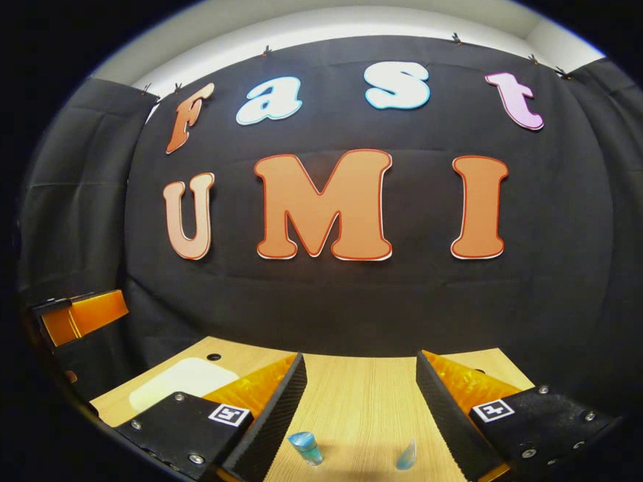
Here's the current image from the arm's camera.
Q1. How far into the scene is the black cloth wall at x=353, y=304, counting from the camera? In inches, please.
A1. 23.4

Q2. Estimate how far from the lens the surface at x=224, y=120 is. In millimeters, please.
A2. 600

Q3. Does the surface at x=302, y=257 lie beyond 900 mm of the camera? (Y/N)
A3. N

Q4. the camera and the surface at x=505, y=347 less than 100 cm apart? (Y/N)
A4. Y

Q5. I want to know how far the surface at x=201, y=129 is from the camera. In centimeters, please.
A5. 61.9

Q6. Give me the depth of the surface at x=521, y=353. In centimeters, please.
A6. 47.6

